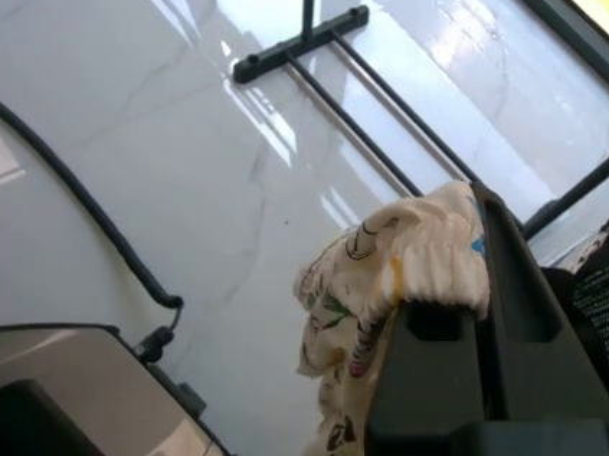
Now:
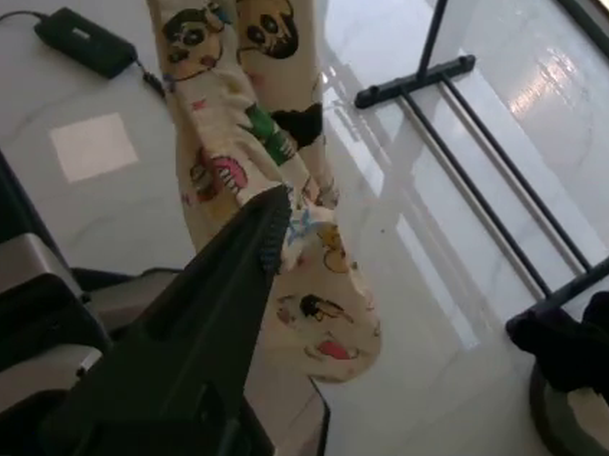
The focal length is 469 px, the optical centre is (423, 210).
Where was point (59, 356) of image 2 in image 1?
out of view
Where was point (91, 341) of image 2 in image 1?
out of view
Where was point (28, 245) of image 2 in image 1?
out of view
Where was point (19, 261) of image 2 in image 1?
out of view
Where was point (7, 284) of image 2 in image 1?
out of view
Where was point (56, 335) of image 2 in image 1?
out of view
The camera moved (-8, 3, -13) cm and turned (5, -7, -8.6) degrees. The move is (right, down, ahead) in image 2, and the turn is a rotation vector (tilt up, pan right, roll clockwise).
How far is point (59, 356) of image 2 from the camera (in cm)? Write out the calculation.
Match in image 1: out of view, so can't triangulate
Depth ≈ 43.8 cm
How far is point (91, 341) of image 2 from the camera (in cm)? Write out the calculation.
Match in image 1: out of view, so can't triangulate
Depth ≈ 46.4 cm
